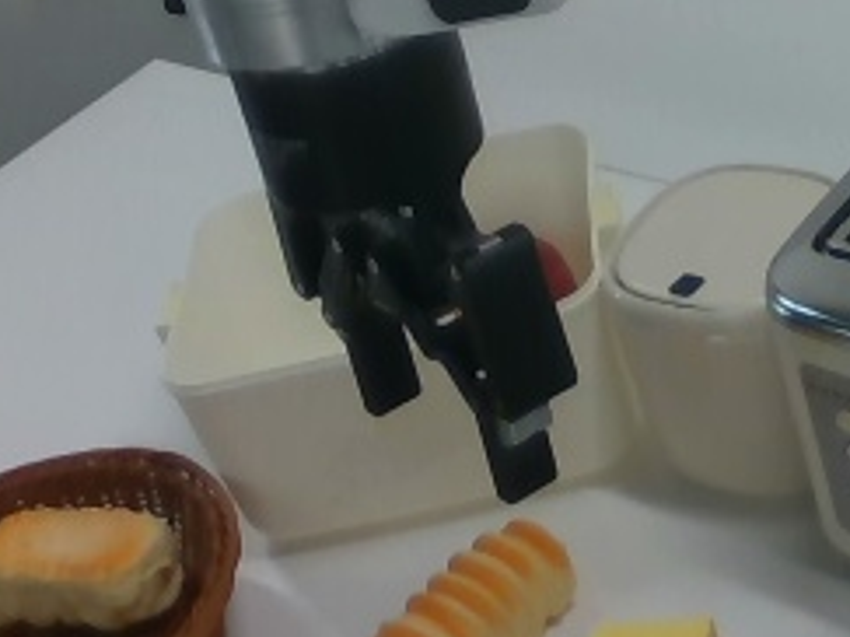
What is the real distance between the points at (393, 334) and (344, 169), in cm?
12.9
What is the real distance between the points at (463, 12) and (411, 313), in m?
0.110
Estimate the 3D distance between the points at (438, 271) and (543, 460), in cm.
7.6
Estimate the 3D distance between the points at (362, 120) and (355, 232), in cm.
6.9
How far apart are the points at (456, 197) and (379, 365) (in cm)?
12.1
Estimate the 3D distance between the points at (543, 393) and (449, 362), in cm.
3.6
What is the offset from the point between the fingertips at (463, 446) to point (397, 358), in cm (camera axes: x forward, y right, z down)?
2.7, -2.7, -2.9
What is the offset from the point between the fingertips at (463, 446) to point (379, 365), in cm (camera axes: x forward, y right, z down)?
2.3, -3.3, -2.7
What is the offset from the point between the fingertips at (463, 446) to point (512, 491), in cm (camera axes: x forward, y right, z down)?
-4.5, 2.1, 0.9
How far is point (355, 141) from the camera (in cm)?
66.3
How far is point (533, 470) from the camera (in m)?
0.707
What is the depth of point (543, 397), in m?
0.680
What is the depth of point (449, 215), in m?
0.685
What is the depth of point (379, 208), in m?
0.674
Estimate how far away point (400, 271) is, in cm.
69.8
